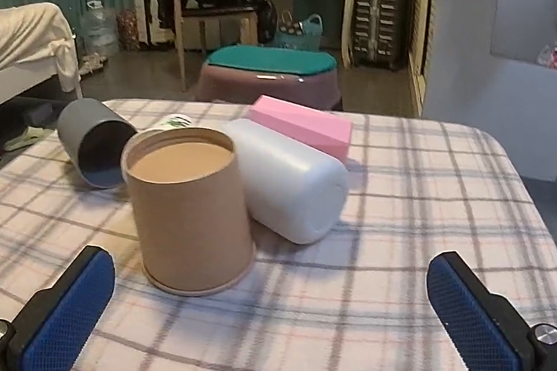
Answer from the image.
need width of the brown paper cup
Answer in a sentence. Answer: Side to side, the width of the brown paper cup is about 71 millimetres.
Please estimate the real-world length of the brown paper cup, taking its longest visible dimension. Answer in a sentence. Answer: At full length, the brown paper cup measures close to 115 millimetres.
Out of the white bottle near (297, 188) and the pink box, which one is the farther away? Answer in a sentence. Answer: Of the white bottle near (297, 188) and the pink box, the one sitting further away is the pink box.
